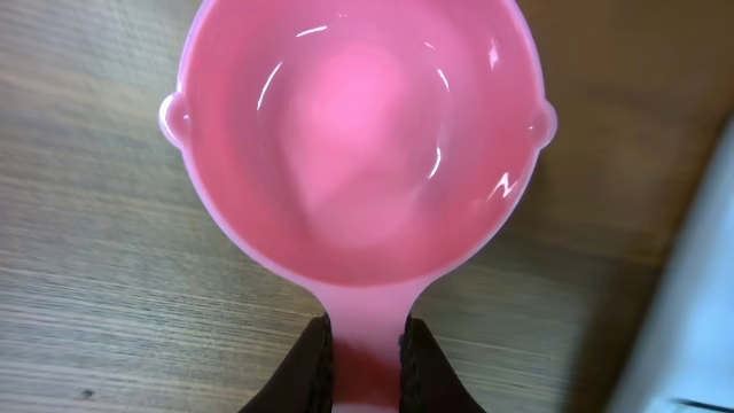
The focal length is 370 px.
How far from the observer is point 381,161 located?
104 mm

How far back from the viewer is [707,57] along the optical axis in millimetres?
128

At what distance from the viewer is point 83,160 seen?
0.119 meters

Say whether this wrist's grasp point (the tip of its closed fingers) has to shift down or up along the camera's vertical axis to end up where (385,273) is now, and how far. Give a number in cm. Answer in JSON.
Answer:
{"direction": "up", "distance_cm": 1.8}

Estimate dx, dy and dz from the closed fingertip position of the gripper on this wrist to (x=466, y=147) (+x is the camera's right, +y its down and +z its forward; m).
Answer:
(0.027, -0.049, 0.002)

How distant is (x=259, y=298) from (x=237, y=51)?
83 mm

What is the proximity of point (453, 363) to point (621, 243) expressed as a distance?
0.255ft

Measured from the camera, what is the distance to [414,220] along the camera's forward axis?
0.336 feet

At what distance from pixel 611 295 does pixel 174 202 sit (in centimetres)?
16.4

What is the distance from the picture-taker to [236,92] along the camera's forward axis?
9.1 centimetres

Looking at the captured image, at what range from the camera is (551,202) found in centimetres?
13.4

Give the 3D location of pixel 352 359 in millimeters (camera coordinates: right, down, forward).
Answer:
(-3, 35, 84)

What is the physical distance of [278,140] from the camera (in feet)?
0.328

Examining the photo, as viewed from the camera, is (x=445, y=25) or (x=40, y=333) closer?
(x=445, y=25)

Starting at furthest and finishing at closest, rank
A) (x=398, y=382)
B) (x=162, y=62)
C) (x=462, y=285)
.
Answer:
(x=462, y=285)
(x=162, y=62)
(x=398, y=382)

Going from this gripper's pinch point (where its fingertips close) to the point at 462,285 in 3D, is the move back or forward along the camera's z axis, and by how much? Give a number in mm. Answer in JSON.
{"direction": "forward", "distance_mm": 42}

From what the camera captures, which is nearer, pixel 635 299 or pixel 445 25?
pixel 445 25

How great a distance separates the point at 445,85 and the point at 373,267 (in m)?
0.051

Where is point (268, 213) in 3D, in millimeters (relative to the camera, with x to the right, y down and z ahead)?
(-25, 2, 93)

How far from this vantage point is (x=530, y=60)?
8.0cm

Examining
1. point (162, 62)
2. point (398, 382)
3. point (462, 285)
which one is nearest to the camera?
point (398, 382)

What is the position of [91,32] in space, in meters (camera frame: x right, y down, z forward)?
(-0.085, -0.054, 0.113)

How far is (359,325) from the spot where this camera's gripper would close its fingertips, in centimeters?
1.4

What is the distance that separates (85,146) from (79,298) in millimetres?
53

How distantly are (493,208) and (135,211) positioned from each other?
11.3 centimetres

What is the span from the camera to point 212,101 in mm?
84
